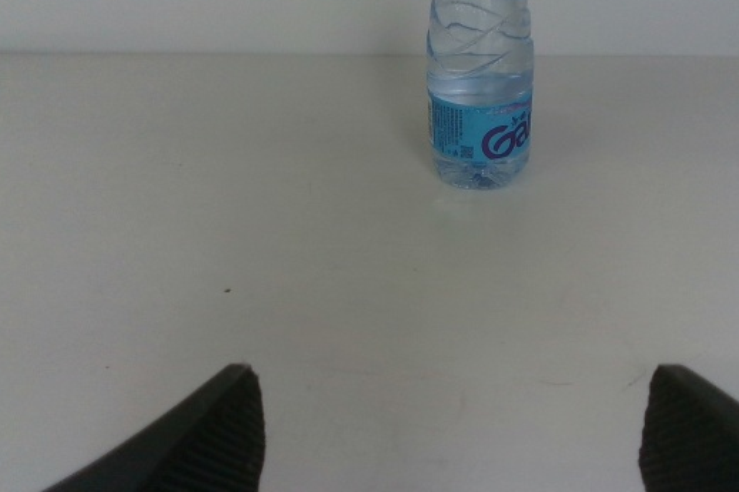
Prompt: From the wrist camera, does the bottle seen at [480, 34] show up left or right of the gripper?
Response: right

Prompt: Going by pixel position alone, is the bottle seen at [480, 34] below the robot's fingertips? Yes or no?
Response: no

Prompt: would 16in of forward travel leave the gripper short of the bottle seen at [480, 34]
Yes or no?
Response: no

